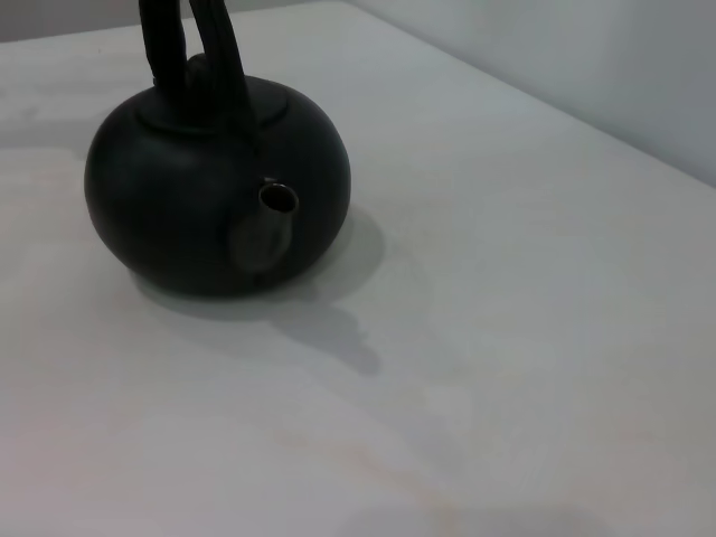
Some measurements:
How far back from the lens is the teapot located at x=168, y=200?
30.0 centimetres.
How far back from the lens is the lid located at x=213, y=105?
30.8 centimetres.
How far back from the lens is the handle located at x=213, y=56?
28.0 centimetres.
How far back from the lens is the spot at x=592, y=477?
25.8 centimetres.
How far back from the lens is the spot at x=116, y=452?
26.8 centimetres.
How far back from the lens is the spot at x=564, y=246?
38.3 centimetres.
